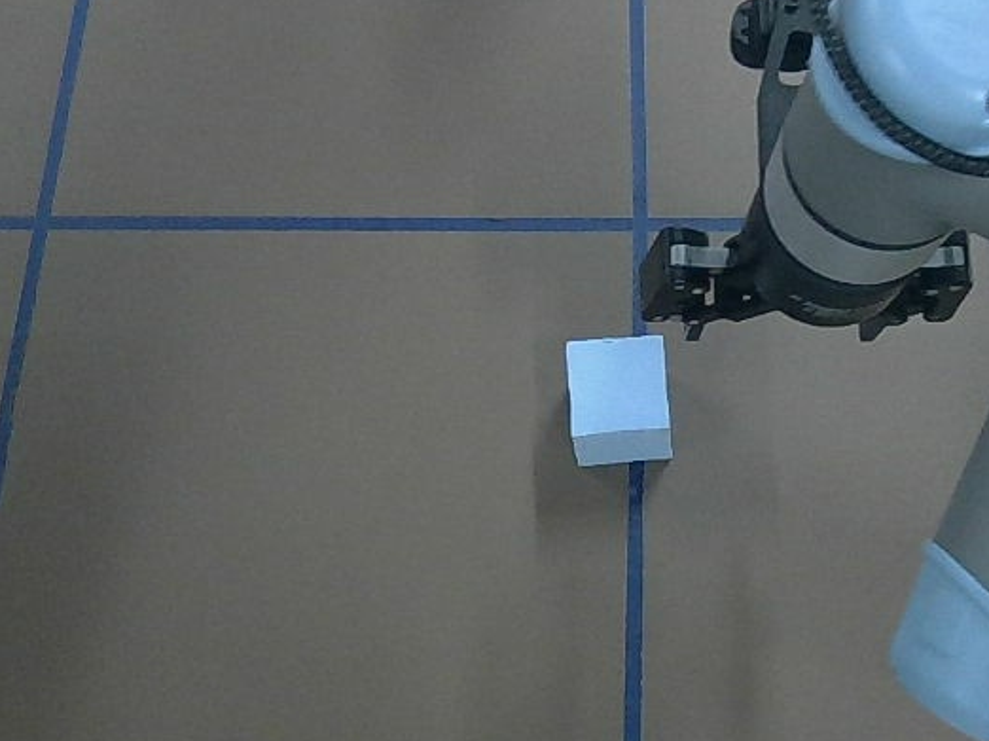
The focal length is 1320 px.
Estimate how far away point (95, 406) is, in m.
0.852
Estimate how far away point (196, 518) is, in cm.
82.2
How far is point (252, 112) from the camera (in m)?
0.930
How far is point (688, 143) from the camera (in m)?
0.926
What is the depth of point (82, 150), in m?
0.912
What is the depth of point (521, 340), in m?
0.864
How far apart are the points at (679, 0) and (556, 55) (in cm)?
10.2
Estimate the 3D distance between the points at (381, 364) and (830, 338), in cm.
29.3
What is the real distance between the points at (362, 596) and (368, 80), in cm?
36.9
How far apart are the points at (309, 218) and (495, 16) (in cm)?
20.4
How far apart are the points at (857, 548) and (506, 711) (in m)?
0.234
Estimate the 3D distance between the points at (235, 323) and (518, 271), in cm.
18.8
